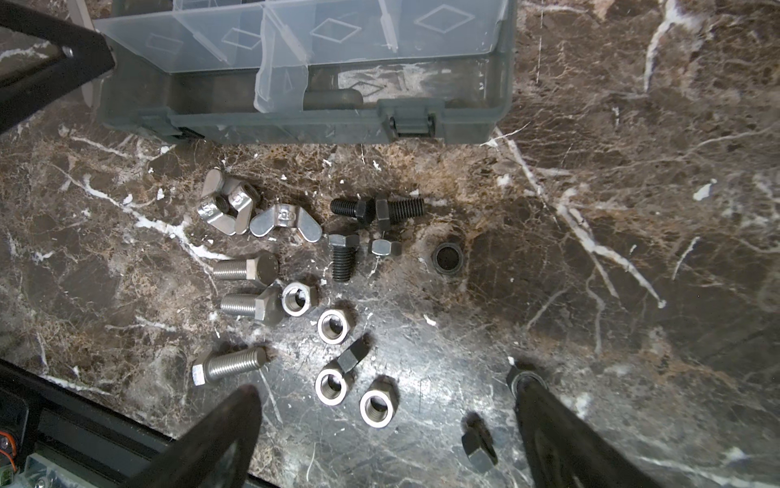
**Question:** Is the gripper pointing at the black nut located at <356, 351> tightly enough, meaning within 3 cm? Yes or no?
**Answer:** no

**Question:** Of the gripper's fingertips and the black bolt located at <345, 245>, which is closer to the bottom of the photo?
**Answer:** the gripper's fingertips

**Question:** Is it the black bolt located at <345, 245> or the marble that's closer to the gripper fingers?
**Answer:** the black bolt

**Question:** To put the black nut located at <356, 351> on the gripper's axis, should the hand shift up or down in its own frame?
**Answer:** down

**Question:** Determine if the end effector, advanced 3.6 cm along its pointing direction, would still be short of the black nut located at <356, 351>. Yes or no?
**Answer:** yes

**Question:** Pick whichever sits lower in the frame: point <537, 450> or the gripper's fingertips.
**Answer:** point <537, 450>

